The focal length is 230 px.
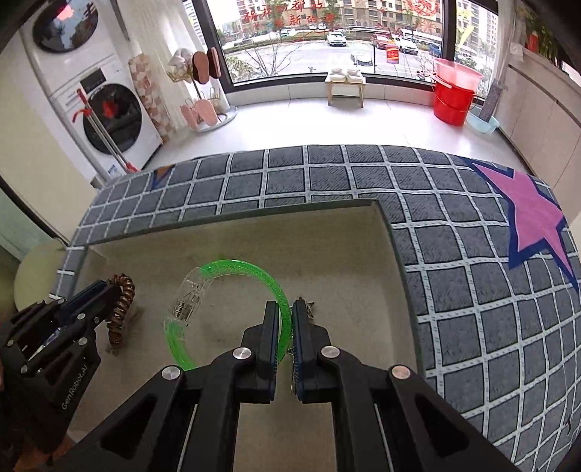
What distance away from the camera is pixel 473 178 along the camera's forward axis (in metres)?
0.20

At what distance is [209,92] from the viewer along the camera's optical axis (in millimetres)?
1415

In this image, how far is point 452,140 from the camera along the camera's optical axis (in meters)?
1.11

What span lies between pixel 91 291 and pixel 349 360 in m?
0.19

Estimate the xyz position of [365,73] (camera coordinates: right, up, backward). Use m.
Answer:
(0.560, 1.217, -1.342)

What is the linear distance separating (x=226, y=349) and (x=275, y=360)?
0.08 m

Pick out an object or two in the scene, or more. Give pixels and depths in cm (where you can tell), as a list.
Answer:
- green bangle (229, 305)
- grid-patterned cloth (458, 294): 13.7 cm
- small metal clip (308, 307)

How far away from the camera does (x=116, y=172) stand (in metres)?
1.08

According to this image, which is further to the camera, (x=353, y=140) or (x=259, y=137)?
(x=259, y=137)

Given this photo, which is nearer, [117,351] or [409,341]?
[409,341]

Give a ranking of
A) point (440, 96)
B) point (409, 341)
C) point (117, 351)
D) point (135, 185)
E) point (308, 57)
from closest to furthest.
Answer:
point (409, 341), point (117, 351), point (135, 185), point (440, 96), point (308, 57)

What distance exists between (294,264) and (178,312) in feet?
0.29

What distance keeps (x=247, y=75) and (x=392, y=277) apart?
1949mm

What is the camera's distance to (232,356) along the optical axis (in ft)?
0.23

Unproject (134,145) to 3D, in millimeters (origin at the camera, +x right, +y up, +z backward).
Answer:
(-1040, 628, -1205)

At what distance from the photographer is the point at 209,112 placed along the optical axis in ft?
4.54

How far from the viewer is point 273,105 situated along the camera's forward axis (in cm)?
155.9

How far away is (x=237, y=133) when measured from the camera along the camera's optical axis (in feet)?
4.52
